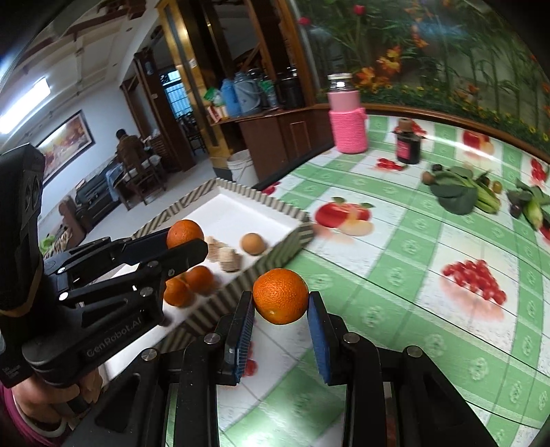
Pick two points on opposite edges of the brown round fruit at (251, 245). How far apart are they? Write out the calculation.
Real size ≈ 2.6 cm
Endpoints: (246, 252), (260, 235)
Size in the image = √((260 − 246)² + (252 − 235)²) = 22 px
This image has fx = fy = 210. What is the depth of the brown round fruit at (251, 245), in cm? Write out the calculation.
Distance from the camera = focal length × real size ÷ size in the image = 210 × 2.6 ÷ 22 = 24.8 cm
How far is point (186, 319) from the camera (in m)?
0.167
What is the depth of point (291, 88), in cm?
111.7
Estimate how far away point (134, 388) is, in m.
0.049
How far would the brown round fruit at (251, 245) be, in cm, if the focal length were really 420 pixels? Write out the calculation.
Distance from the camera = focal length × real size ÷ size in the image = 420 × 2.6 ÷ 22 = 49.6 cm
